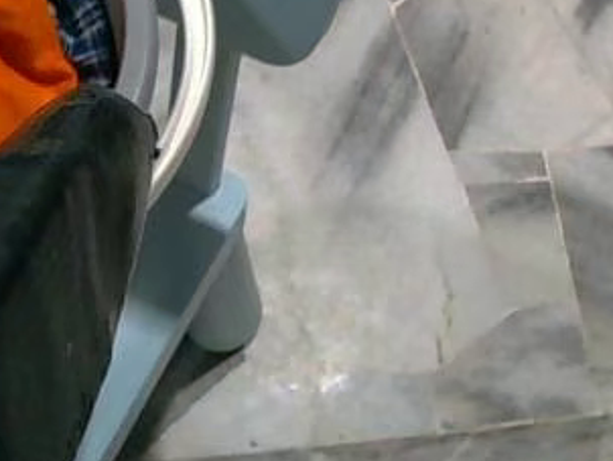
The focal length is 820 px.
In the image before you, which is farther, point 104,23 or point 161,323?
point 161,323

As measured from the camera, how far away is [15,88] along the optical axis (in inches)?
16.22

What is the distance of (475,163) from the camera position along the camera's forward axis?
1.083 metres

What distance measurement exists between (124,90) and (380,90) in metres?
0.781

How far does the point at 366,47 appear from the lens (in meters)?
1.149

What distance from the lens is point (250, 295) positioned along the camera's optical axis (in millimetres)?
886

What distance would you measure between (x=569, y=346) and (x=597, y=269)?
4.55 inches

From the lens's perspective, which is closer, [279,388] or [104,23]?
[104,23]

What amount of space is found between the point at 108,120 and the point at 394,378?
34.68 inches

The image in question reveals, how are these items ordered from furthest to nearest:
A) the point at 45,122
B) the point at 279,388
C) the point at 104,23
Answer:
the point at 279,388, the point at 104,23, the point at 45,122

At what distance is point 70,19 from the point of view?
1.433 feet

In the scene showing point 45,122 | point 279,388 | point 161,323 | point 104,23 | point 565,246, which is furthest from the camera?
point 565,246

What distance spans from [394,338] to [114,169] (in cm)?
89.3

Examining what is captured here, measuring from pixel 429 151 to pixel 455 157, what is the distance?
0.036 metres

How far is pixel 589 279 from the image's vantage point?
3.378 feet

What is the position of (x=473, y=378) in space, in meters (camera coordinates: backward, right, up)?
(-0.954, 0.191, -0.165)

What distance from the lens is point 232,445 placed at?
895mm

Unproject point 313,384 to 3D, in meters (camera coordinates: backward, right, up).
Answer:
(-0.929, 0.009, -0.165)

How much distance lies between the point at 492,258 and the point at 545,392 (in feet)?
0.555

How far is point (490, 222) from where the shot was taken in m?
1.046

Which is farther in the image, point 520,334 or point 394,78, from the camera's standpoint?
point 394,78

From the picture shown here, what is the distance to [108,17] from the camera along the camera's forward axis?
43.8 centimetres

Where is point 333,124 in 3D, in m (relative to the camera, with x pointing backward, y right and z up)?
(-1.084, 0.036, 0.141)
